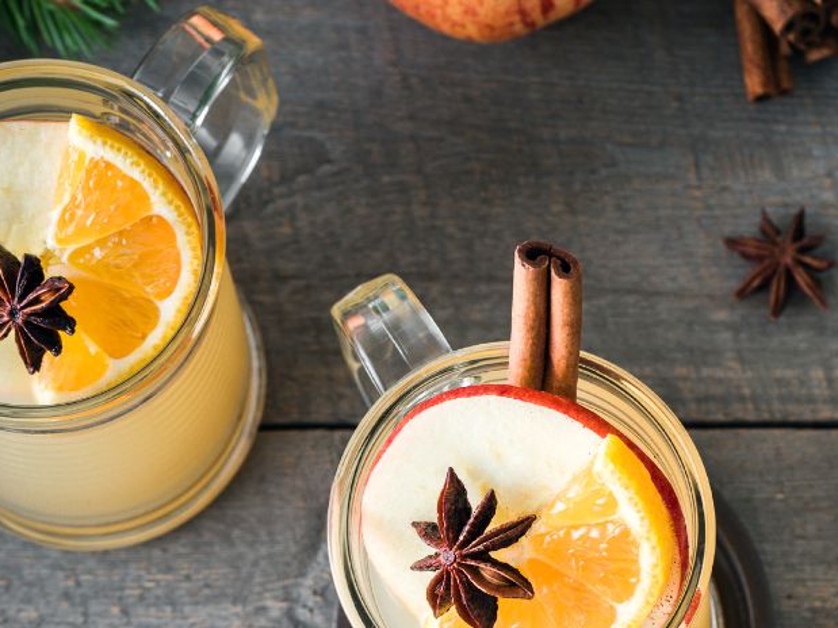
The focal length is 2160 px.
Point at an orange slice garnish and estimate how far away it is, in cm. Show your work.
Pixel: (118, 260)
Endpoints: (107, 385), (123, 136)
Span in pixels = sqrt((123 - 107)^2 + (385 - 136)^2) = 250 px
Real span ≈ 5.3 cm
Distance = focal length * real span / span in pixels = 2160 * 5.3 / 250 = 45.8 cm
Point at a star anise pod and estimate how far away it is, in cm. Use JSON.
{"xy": [470, 556], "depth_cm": 41.4}
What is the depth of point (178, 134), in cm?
46.8
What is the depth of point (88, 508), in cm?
50.8
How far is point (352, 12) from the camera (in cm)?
54.3
